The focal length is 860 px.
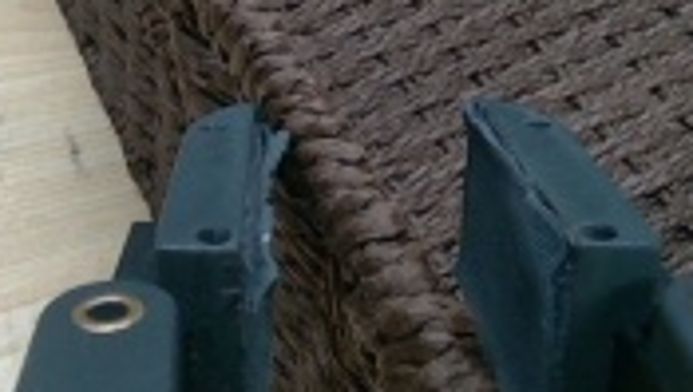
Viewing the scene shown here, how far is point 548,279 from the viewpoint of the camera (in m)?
0.081

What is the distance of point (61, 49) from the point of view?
0.260 meters

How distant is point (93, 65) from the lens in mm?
245

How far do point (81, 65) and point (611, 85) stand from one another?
0.162 meters

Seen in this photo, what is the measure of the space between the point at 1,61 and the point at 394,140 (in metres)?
0.122

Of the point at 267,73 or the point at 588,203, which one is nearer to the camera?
the point at 588,203

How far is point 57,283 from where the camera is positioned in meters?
0.216

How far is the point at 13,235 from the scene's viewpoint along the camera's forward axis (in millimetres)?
222

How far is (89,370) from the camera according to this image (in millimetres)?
65

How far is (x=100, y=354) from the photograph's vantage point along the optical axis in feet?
0.217

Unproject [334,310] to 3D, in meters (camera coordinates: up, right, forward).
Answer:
(-0.013, -0.002, 0.103)

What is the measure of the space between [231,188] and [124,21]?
0.398 feet

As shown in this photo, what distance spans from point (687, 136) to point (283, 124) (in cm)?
18.4

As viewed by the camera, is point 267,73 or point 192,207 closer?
point 192,207

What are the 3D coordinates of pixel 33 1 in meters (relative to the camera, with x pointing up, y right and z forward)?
(0.063, -0.103, 0.270)

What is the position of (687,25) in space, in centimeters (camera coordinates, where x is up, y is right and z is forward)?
(5.6, 10.9, 28.3)

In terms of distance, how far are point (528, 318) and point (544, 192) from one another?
12 millimetres

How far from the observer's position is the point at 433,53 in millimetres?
259

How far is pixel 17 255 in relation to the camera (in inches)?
8.61

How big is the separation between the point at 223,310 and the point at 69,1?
0.202m
